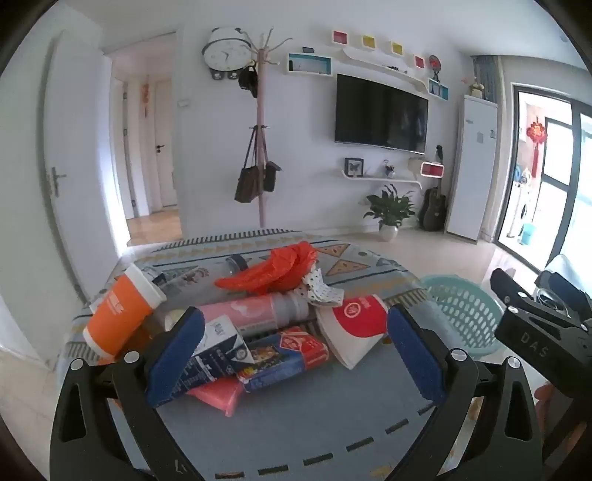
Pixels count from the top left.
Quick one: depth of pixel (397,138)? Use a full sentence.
In this image, the depth of pixel (397,138) is roughly 6.0 feet.

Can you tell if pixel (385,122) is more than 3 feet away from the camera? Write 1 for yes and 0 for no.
1

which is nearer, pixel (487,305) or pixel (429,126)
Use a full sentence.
Between pixel (487,305) and pixel (429,126), the one that comes first in depth is pixel (487,305).

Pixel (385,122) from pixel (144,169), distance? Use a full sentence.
In the real scene, pixel (385,122) and pixel (144,169) are separated by 10.0 feet, point to point.

